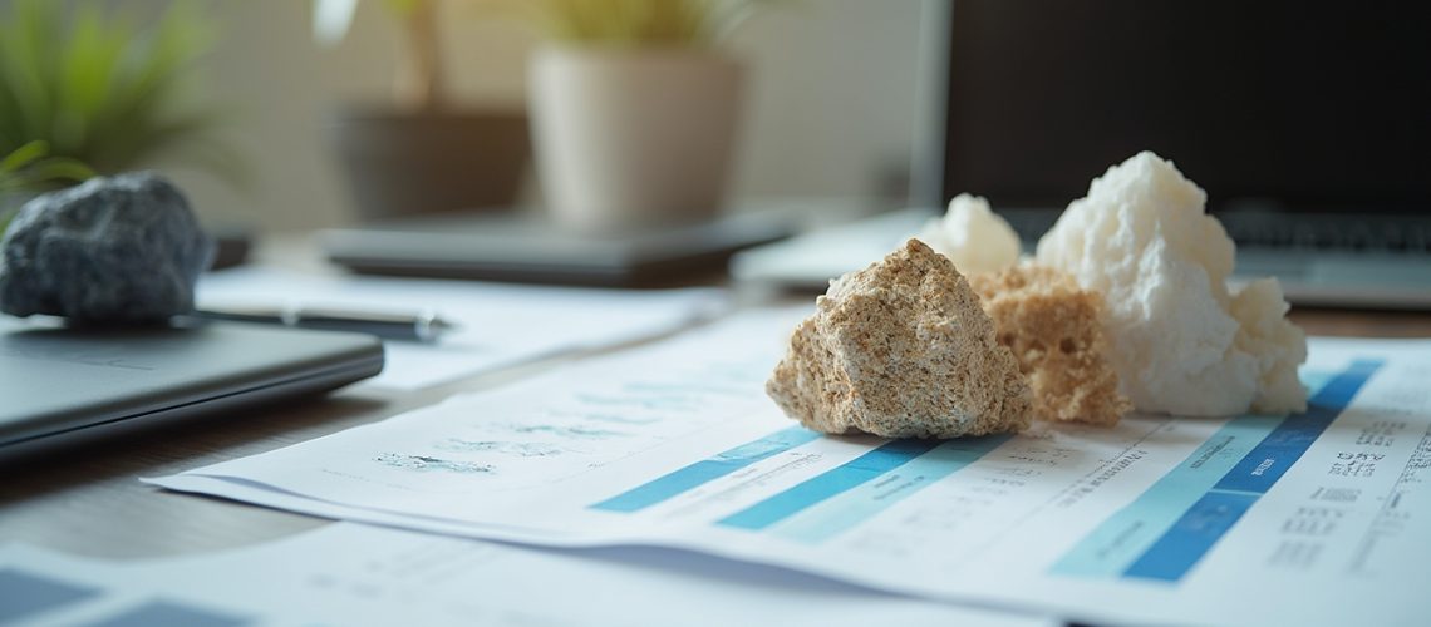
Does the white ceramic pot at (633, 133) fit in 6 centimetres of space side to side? no
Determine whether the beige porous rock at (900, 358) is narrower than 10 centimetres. yes
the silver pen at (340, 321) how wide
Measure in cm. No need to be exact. 1 centimetre
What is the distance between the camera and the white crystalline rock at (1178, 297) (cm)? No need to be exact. 72 centimetres
